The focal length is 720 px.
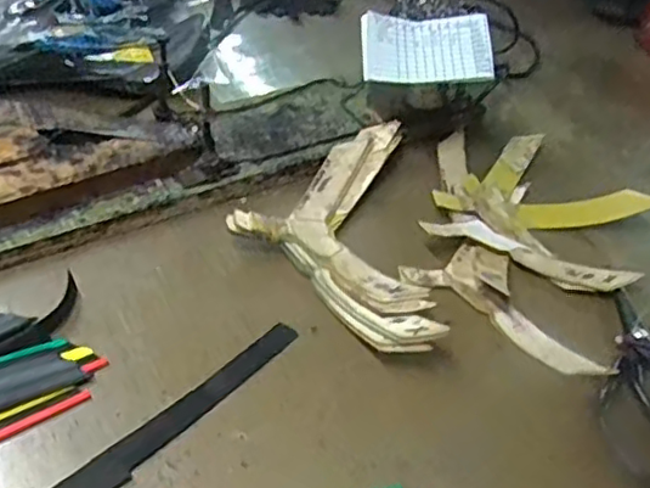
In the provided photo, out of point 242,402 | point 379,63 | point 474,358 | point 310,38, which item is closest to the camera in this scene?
point 242,402

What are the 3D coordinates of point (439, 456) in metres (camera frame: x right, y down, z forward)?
(0.069, 0.128, 0.436)

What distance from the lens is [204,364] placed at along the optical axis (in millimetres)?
464

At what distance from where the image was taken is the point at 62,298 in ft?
1.600

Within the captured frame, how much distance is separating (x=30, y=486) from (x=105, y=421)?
5.2 centimetres

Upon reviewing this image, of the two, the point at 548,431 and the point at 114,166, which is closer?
the point at 548,431

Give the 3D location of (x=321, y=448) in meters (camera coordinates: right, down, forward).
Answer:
(-0.002, 0.123, 0.438)

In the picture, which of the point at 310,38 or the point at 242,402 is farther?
the point at 310,38

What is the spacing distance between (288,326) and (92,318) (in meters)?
0.131

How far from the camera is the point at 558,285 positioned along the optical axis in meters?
0.554

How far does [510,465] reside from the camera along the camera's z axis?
0.436 metres

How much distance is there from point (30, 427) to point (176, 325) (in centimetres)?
10.9

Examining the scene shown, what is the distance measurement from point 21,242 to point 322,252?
0.698 ft

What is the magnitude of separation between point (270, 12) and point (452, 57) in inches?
12.80

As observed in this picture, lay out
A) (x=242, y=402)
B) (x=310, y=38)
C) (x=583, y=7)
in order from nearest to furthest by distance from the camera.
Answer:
(x=242, y=402) → (x=310, y=38) → (x=583, y=7)

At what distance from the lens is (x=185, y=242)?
1.799ft

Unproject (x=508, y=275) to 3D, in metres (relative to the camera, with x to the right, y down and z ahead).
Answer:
(0.138, 0.024, 0.545)

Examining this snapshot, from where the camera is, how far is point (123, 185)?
554 mm

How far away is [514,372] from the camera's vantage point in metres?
0.491

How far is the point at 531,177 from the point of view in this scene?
65.6 cm

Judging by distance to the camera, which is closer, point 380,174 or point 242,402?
point 242,402

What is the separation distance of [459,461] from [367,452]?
5.6cm

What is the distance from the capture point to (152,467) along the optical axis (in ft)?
1.352
